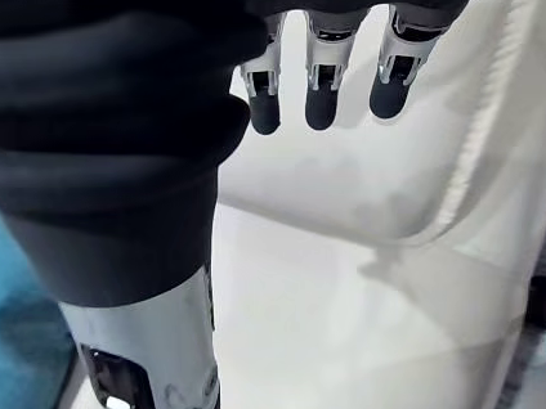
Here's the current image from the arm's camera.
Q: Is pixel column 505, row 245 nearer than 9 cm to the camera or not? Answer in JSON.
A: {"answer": false}
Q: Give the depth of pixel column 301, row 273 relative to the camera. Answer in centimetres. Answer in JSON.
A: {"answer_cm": 25.7}
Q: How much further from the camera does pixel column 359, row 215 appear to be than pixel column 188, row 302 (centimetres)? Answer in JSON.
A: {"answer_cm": 16.8}
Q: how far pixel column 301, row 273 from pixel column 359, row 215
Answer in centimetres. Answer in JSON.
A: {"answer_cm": 5.4}
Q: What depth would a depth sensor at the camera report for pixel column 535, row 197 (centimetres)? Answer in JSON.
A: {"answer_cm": 23.2}
